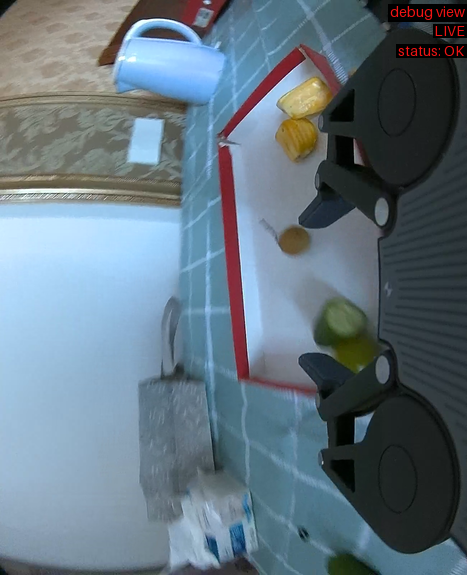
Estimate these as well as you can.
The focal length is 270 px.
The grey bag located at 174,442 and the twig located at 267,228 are 38 centimetres apart.
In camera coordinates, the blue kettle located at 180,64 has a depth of 41 centimetres.
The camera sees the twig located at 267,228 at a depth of 29 centimetres.
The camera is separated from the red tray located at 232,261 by 31 centimetres.
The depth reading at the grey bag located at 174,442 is 40 centimetres.
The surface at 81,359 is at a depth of 61 centimetres.
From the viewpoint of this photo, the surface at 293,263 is 25 centimetres away.
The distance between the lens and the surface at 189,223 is 56 centimetres.
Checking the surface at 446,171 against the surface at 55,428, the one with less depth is the surface at 446,171.
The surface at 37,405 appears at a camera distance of 52 centimetres.
